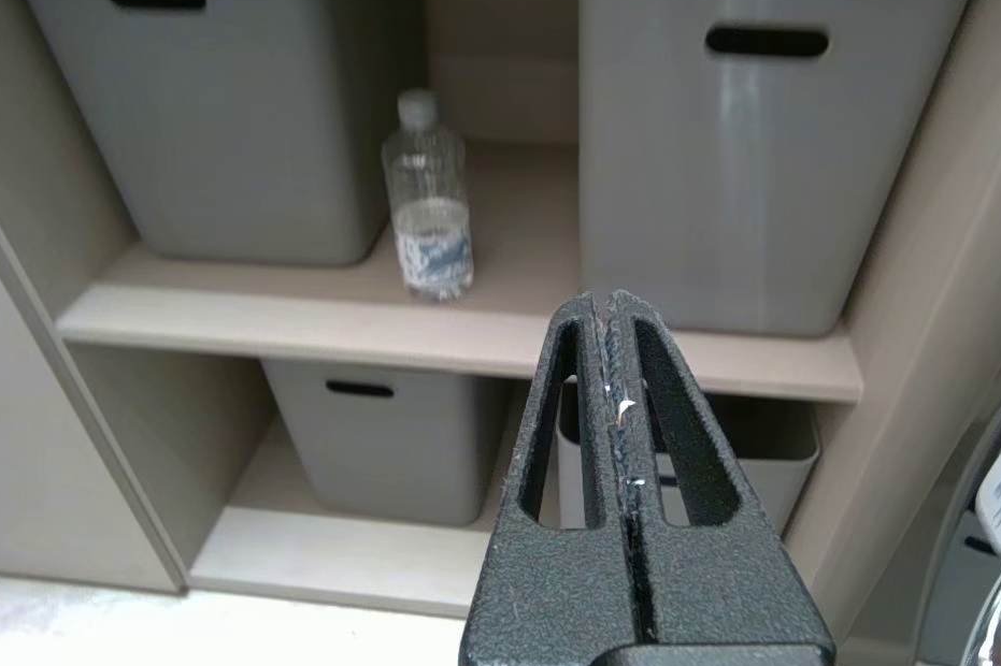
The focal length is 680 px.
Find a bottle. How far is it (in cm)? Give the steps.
Pixel: (426, 151)
Opposite edges: (418, 89), (434, 301)
Size in the image = √((434 − 418)² + (301 − 89)²) = 213 px
Actual size ≈ 19.4 cm
Depth = focal length × actual size ÷ size in the image = 680 × 19.4 ÷ 213 = 61.9 cm
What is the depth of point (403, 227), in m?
0.613
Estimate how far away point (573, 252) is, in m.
0.731
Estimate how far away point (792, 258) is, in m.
0.554
